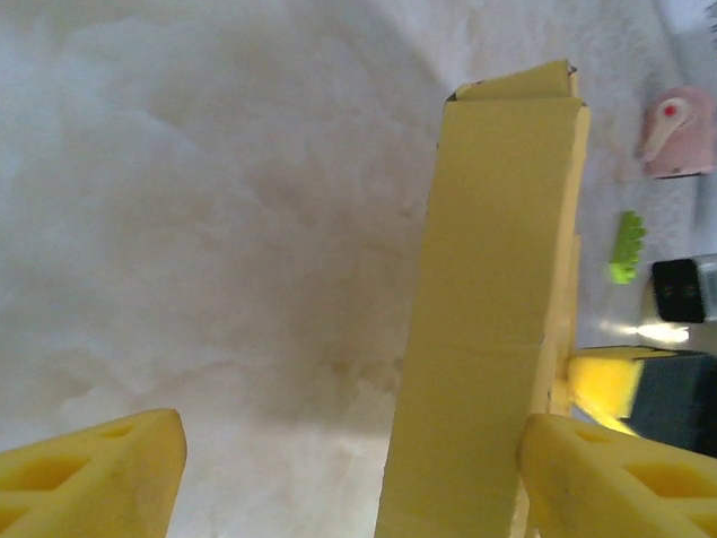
**Depth check: which is nearer the camera, point (96, 439) or the paper box at pixel (493, 315)?
A. point (96, 439)
B. the paper box at pixel (493, 315)**
A

**Is point (36, 31) nearer to the camera than point (365, 50), or the other way round?
A. point (36, 31)
B. point (365, 50)**
A

**How far would I have to move to get from the paper box at pixel (493, 315) to point (365, 50) in a straight line?
A. 0.13 m
B. 0.07 m
C. 0.04 m
D. 0.26 m**
A

**Find the depth of point (287, 483).
A. 0.11 m
B. 0.16 m**
B

**Estimate the camera's range to point (157, 208).
A. 0.07 m
B. 0.13 m
C. 0.04 m**
B

